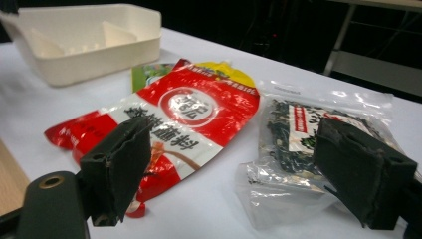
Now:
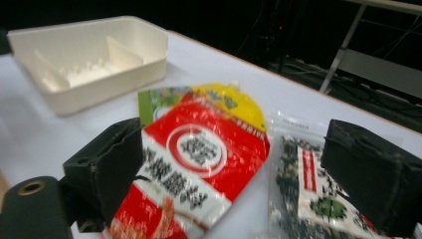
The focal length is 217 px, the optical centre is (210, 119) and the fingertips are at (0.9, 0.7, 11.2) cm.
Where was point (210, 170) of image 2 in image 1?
[201, 122]
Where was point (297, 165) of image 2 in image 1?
[288, 116]
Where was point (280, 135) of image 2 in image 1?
[272, 98]
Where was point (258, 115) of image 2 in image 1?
[250, 83]
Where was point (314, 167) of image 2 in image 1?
[305, 117]
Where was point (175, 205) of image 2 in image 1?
[165, 147]
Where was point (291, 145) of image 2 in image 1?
[282, 105]
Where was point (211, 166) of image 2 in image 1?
[202, 119]
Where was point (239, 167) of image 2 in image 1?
[230, 119]
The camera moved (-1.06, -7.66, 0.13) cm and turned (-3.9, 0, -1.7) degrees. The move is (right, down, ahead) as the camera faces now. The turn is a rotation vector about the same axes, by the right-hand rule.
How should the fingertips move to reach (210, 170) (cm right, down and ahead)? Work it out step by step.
Match in image 1: (201, 122)
Lens distortion: small
With the camera's turn undone = (201, 122) rotated by (3.9, 0, 1.7) degrees = (201, 107)
Disparity in y = 107 - 170 = -63 px
Pixels from centre = 107 - 119 = -12 px
Depth = (focal length × move down - pixels from centre × move ahead) / disparity = (217 × (-7.66) - (-12) × 0.13) / (-63) = (-1662.22 - (-1.56)) / (-63) = -1660.66 / (-63) = 26.4 cm
Right of the camera = (x - centre x) × depth / focal length = (210 - 210) × 26.4 / 217 = 0.0 cm
Down from the camera = (y - centre y) × depth / focal length = (170 - 119) × 26.4 / 217 = 6.2 cm
From the fingertips = (right, down, depth) - fingertips = (0.0, 6.2, 26.4) - (0.9, 0.7, 11.2) = (-0.9, 5.5, 15.2) cm
Between the fingers? no
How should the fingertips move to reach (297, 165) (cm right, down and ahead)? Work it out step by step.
Match in image 1: (288, 116)
Lens distortion: small
With the camera's turn undone = (288, 116) rotated by (3.9, 0, 1.7) degrees = (289, 104)
Disparity in y = 104 - 165 = -61 px
Pixels from centre = 104 - 119 = -15 px
Depth = (focal length × move down - pixels from centre × move ahead) / disparity = (217 × (-7.66) - (-15) × 0.13) / (-61) = (-1662.22 - (-1.95)) / (-61) = -1660.27 / (-61) = 27.2 cm
Right of the camera = (x - centre x) × depth / focal length = (297 - 210) × 27.2 / 217 = 10.9 cm
Down from the camera = (y - centre y) × depth / focal length = (165 - 119) × 27.2 / 217 = 5.8 cm
From the fingertips = (right, down, depth) - fingertips = (10.9, 5.8, 27.2) - (0.9, 0.7, 11.2) = (10.0, 5.1, 16.0) cm
Between the fingers? no
